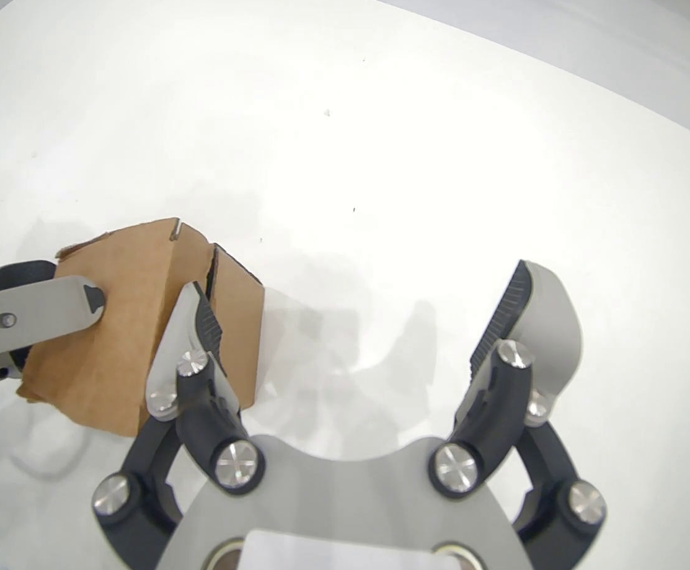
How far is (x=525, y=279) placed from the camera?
0.292 feet

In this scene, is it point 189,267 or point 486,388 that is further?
point 189,267

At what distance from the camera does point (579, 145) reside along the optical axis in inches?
10.29

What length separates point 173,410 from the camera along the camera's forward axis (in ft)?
0.25

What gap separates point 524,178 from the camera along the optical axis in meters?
0.25

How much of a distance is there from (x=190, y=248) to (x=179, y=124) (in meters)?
0.21

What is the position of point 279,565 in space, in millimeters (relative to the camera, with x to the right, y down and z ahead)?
(-10, 45, 48)

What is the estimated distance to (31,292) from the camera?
0.09 m

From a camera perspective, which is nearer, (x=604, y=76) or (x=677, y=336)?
(x=677, y=336)

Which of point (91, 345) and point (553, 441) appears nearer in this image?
point (553, 441)

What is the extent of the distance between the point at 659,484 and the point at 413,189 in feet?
0.87

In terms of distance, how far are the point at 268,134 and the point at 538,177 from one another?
24.0 centimetres

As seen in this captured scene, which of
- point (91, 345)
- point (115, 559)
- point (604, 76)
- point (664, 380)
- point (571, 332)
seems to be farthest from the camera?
point (604, 76)

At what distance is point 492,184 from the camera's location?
0.25 meters

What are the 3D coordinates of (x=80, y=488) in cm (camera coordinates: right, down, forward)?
(-16.8, 13.0, 18.0)

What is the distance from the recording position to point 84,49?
0.943 feet

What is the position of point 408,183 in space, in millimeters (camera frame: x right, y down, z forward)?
(56, -86, 246)

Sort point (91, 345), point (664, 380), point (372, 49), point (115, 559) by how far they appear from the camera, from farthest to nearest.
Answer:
point (372, 49) → point (664, 380) → point (115, 559) → point (91, 345)

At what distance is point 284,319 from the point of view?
8.36 inches

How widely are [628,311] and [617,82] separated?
1593mm

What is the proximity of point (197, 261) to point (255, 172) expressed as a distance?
147 mm

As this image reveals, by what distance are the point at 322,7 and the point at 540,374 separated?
1.386 ft

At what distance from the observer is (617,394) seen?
0.20 meters
